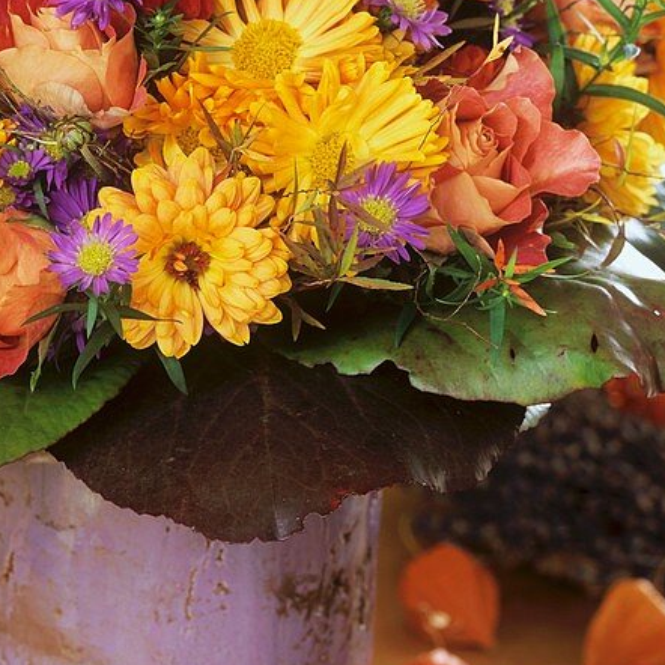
Along the camera's viewing axis, the yellow daisy-like flower seen at (199, 252) is 943 mm out.
Along the camera's viewing axis, the peach rose seen at (506, 155) is 965 mm out.
Along the camera's viewing axis, the spot at pixel (181, 566) is 1037 mm out.
Along the camera's viewing axis, the spot at pixel (590, 253) is 1019 mm out.
Along the camera's viewing axis, the spot at pixel (241, 488) is 946 mm out.
Along the camera's viewing axis, the spot at pixel (118, 643) is 1046 mm out.
